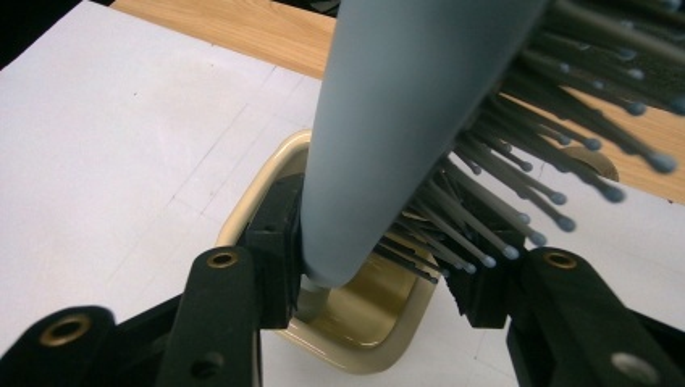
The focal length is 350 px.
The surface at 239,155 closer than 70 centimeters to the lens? Yes
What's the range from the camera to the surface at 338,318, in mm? The depth of the surface at 338,318 is 220 millimeters.
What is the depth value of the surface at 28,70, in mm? From the lens, the surface at 28,70 is about 361 millimeters away.
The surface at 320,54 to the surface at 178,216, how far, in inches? The surface at 320,54 and the surface at 178,216 sit about 8.2 inches from each other.
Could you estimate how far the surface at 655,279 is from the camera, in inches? The surface at 655,279 appears at a camera distance of 8.3 inches.
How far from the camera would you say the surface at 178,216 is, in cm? The surface at 178,216 is at a depth of 26.5 centimeters.
